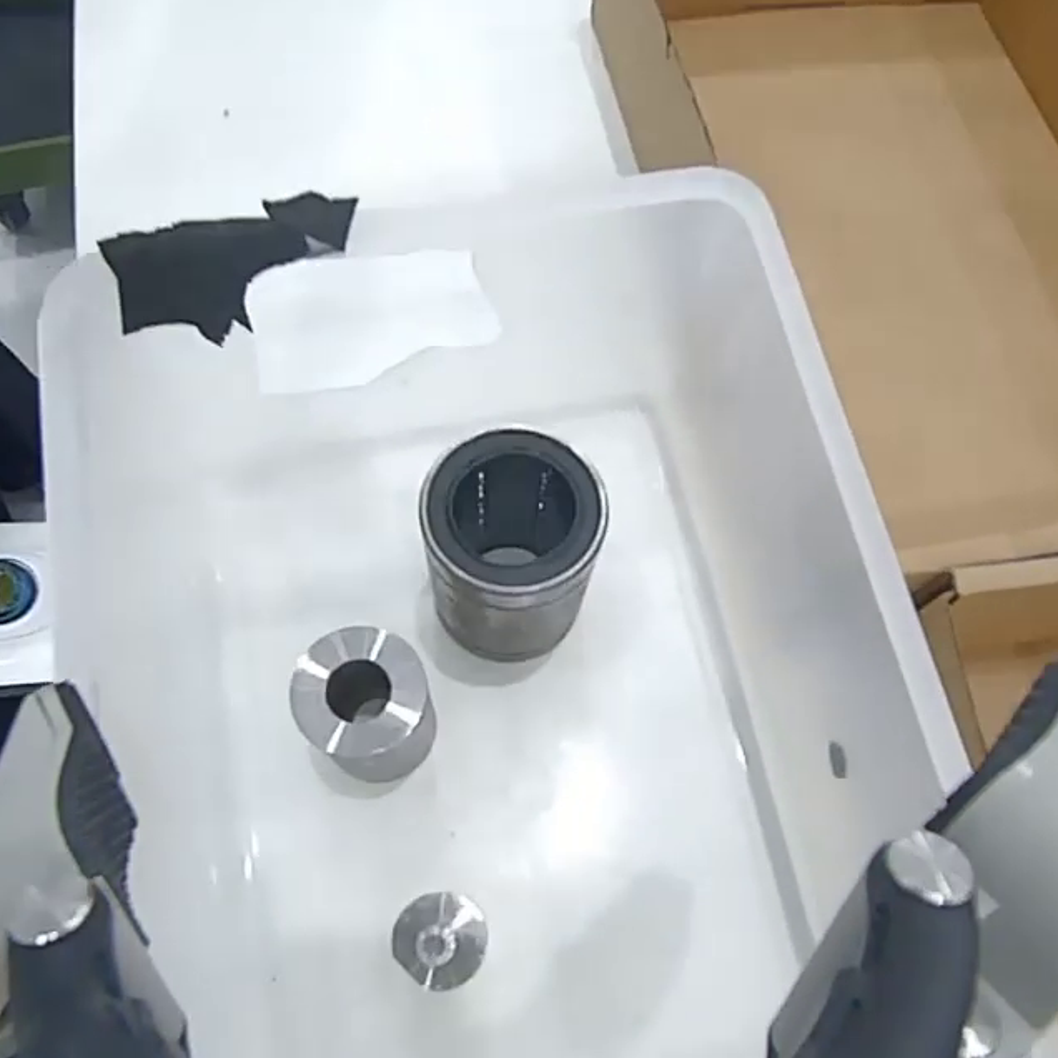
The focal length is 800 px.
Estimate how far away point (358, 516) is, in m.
0.288
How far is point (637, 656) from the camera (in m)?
0.274
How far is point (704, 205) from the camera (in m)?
0.214
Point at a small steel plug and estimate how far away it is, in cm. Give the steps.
Position in the image: (440, 937)
Edge pixels: (406, 970), (478, 908)
Apparent size = √((478 − 406)² + (970 − 908)²) = 95 px
Real size ≈ 2.8 cm
Depth = focal length × real size / apparent size = 800 × 2.8 / 95 = 23.6 cm
